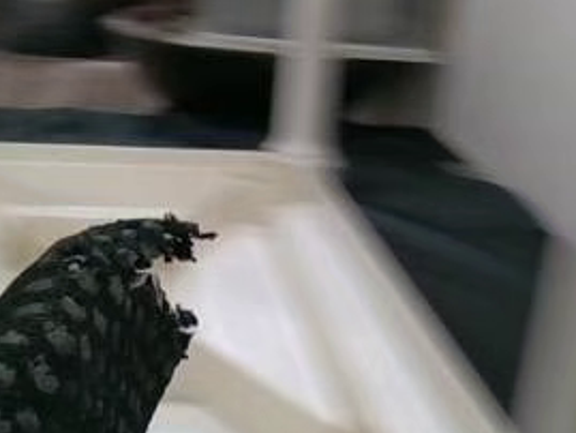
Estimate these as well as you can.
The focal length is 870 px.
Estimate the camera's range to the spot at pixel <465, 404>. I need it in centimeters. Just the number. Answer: 38.6
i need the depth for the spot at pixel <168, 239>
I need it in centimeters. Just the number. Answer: 10.2
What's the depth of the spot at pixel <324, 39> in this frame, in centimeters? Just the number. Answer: 69.1
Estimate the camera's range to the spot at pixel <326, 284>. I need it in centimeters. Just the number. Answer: 50.6
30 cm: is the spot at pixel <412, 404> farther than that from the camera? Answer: yes
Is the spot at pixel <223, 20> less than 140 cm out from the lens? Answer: yes
